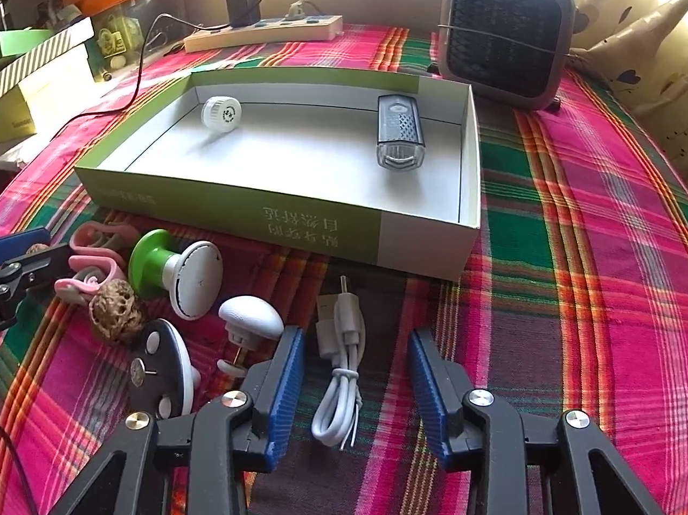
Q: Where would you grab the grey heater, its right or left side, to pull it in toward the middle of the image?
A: left
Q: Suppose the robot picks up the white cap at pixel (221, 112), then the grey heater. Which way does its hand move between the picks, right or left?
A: right
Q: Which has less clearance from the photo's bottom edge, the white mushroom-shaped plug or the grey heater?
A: the white mushroom-shaped plug
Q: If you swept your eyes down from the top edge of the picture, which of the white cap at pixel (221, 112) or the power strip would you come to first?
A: the power strip
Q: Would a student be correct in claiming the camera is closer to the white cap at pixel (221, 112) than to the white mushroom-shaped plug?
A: no
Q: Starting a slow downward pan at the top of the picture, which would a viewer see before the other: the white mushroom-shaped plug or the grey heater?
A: the grey heater
